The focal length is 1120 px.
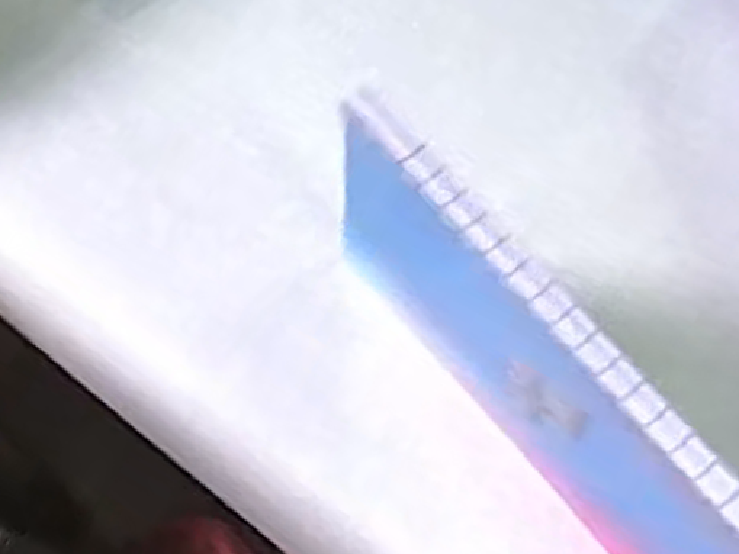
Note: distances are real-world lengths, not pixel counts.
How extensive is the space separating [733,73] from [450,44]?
0.099 m

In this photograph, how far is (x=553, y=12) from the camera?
422 millimetres

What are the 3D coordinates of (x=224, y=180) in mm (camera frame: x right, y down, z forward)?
(-50, -33, 381)

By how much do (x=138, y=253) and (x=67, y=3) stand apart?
104 mm

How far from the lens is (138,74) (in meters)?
0.389

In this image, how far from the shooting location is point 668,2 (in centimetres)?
42.6

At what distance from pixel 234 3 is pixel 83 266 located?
0.114 metres

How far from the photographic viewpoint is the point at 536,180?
403mm

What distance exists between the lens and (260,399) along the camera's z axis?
36.1cm

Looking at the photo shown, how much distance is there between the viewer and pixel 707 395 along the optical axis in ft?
1.264

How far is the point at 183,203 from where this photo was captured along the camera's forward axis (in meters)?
0.375

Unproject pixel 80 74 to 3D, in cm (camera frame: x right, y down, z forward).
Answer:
(-10.3, -7.3, 38.7)

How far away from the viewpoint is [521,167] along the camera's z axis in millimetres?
405

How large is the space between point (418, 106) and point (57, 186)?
132 mm

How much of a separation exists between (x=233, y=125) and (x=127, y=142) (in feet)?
0.124

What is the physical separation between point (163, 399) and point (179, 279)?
4.0 centimetres

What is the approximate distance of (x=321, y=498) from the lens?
0.355 meters

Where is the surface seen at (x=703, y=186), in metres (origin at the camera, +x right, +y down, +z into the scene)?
(0.113, -0.032, 0.406)
